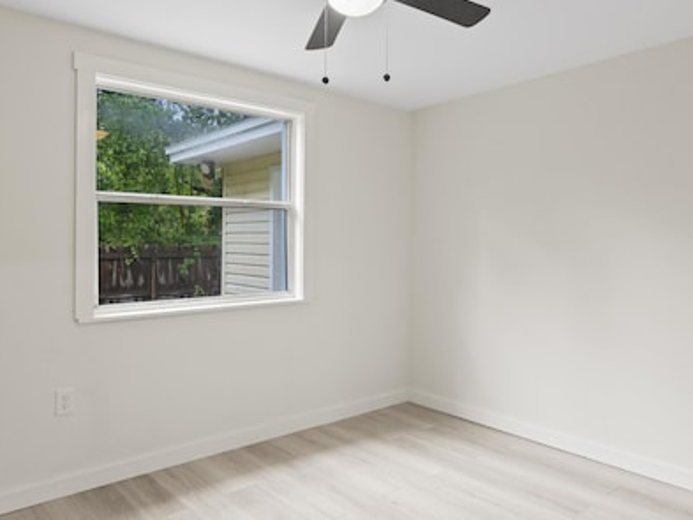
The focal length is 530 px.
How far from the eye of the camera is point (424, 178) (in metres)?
4.25

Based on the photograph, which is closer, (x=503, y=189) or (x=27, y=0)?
(x=27, y=0)

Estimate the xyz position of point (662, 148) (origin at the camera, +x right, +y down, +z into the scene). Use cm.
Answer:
(172, -60, 294)

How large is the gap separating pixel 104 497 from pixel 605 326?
2913mm

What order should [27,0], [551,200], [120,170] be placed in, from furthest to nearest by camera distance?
[551,200]
[120,170]
[27,0]

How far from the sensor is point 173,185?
3115 mm

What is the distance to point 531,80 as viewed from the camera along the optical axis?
352 centimetres

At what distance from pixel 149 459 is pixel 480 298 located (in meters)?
2.42

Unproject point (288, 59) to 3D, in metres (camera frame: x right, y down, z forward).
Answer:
(-0.35, -1.18, 3.12)

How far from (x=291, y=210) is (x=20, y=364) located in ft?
6.15

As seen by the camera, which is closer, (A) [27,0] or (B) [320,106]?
(A) [27,0]

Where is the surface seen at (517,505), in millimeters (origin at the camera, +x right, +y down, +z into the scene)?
(842, 1214, 2587)

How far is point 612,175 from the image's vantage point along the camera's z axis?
3138 mm

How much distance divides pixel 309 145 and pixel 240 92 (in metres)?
0.60

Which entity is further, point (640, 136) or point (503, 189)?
point (503, 189)

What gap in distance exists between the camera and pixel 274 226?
3.64m

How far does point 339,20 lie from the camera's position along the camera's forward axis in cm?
222

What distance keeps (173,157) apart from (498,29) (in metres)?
1.92

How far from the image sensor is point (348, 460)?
3073mm

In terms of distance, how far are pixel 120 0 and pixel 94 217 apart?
3.42ft

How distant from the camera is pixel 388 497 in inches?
104

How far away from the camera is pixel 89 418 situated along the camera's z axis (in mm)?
2670

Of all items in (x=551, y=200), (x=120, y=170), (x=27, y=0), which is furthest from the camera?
(x=551, y=200)
